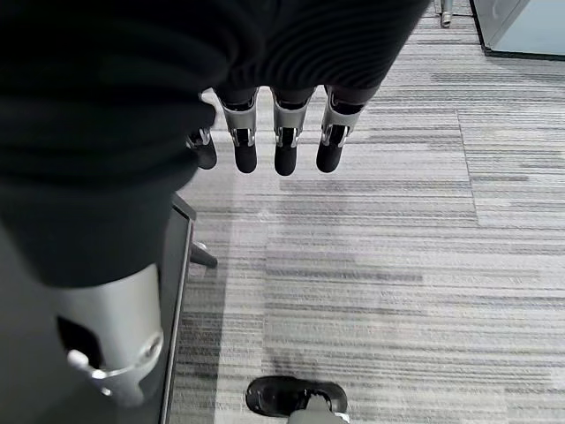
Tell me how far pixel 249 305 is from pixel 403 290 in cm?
34.0

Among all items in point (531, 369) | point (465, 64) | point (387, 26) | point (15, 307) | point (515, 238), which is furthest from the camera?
point (465, 64)

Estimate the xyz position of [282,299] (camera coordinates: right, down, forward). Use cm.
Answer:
(3.0, 16.7, 62.4)

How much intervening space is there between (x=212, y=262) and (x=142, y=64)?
2.007ft

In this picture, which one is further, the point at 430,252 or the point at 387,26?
the point at 430,252

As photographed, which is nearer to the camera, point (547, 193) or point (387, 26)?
point (387, 26)

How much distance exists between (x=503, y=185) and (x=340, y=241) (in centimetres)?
41.3

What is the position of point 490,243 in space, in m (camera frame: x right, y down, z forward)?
(0.493, 0.040, 0.618)

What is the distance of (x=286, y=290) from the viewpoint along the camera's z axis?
0.630 meters

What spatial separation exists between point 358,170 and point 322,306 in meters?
0.350

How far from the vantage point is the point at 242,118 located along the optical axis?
129 millimetres

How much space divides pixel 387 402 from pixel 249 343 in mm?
295

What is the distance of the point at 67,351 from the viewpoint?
66 mm

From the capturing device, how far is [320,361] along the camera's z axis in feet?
1.897

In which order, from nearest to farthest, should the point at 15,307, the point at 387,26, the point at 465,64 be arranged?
1. the point at 387,26
2. the point at 15,307
3. the point at 465,64

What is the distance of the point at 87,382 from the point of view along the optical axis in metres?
0.219

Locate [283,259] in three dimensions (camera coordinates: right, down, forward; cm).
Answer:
(3.6, 8.0, 65.3)

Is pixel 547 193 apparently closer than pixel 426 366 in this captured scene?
No

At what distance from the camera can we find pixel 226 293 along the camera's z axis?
25.18 inches

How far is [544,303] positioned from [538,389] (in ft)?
0.560

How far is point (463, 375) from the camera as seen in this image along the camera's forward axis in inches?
21.36

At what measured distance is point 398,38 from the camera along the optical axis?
0.065 metres

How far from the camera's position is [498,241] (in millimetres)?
617
